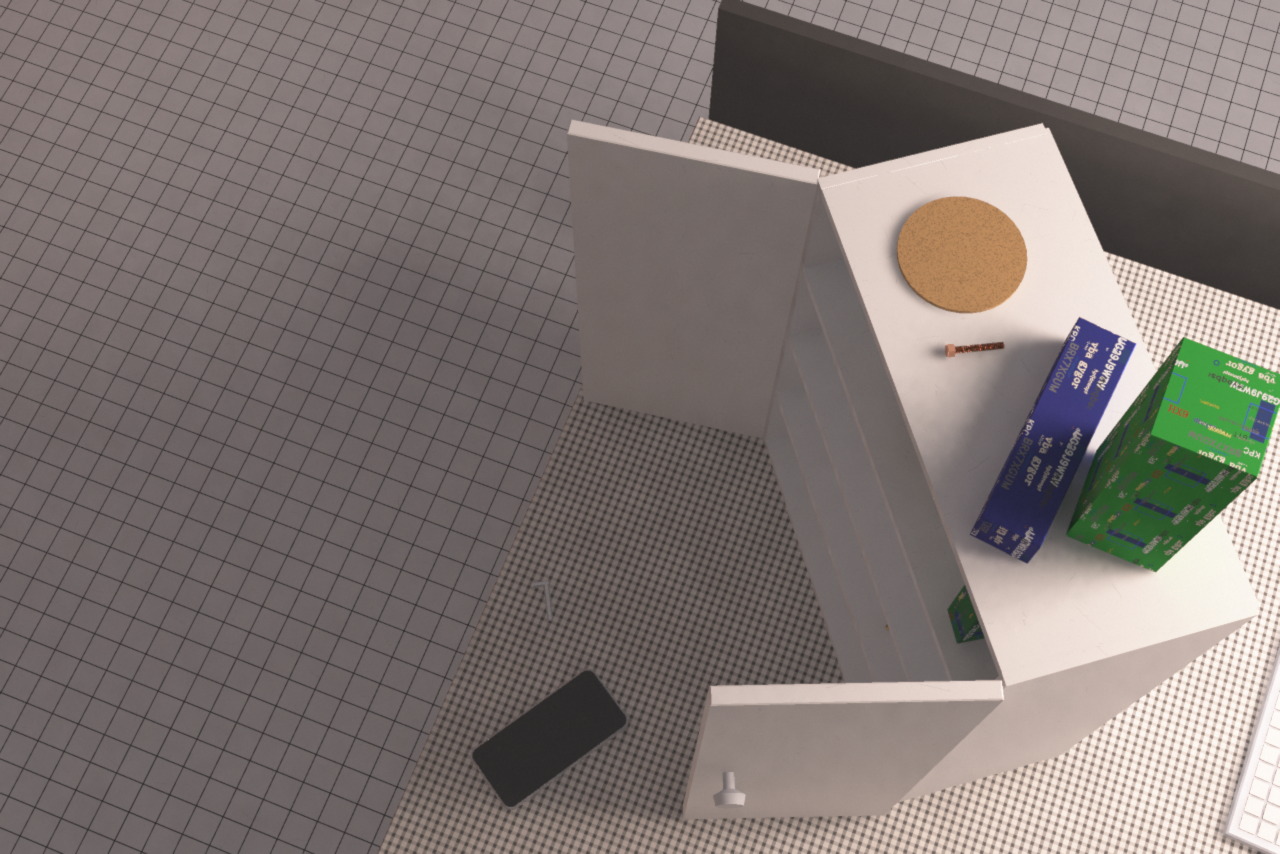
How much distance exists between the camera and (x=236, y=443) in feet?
7.941

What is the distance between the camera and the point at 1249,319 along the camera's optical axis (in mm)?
1820

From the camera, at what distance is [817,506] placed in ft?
5.176

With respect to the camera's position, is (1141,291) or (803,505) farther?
(1141,291)

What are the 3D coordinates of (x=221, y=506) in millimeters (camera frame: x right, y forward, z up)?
(-630, 2382, -120)

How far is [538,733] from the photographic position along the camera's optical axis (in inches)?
64.07

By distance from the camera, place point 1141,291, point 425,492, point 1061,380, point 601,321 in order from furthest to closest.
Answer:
point 425,492 > point 1141,291 > point 601,321 > point 1061,380

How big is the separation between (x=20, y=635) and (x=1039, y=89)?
183.9 centimetres

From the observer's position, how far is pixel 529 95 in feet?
8.723

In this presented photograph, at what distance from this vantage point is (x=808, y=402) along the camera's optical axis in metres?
1.620

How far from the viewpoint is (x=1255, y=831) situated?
5.210 ft

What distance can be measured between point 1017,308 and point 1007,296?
1.2 cm

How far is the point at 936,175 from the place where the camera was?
1253 mm

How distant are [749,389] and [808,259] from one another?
12.01 inches

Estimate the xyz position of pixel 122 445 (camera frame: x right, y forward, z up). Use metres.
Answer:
(-0.790, 2.418, -0.028)

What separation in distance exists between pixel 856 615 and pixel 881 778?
0.191 m

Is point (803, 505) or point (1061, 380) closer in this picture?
point (1061, 380)
